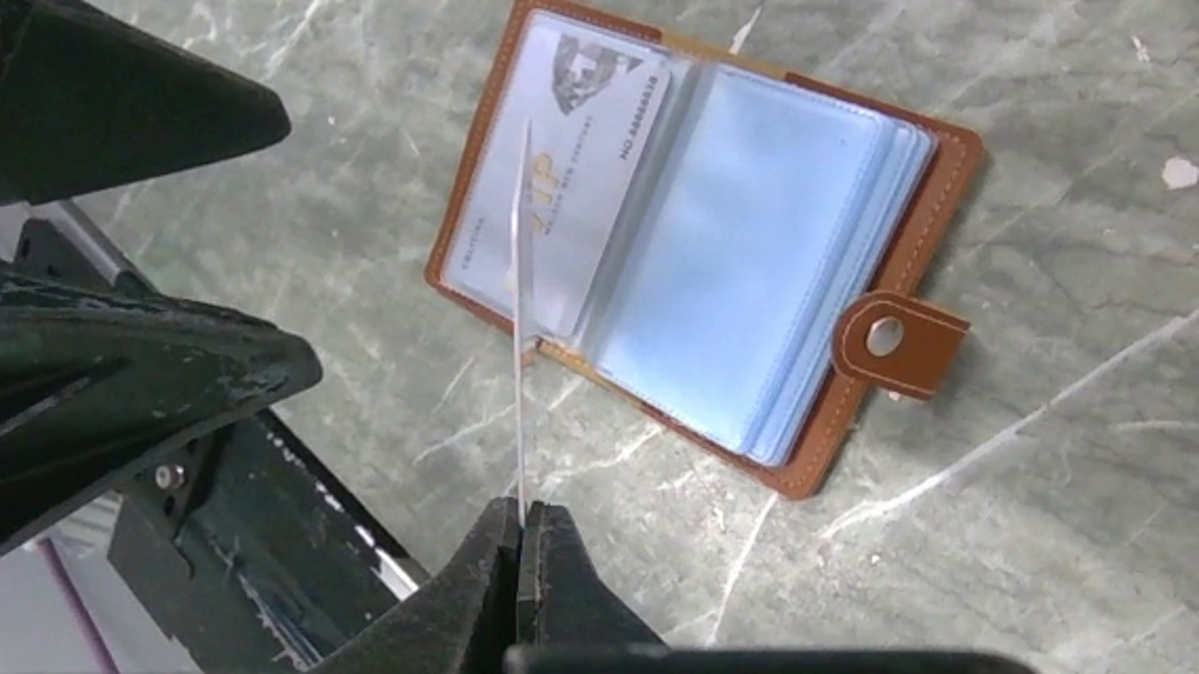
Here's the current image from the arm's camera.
How wide does the card holder @ [744, 201] measure?
[1] 6.2cm
[2] 3.9cm
[3] 15.8cm
[4] 9.9cm
[4] 9.9cm
How far is the card holder @ [744, 201] from where the picture was taken?
[1] 14.2cm
[2] 24.8cm
[2] 24.8cm
Based on this photo, what's the distance between the silvery VIP credit card @ [591, 78] and the card holder @ [744, 201]?
[1] 4.6cm
[2] 6.8cm
[2] 6.8cm
What's the depth to the silvery VIP credit card?
[1] 13.1cm
[2] 2.9cm
[3] 6.2cm
[4] 27.8cm
[4] 27.8cm
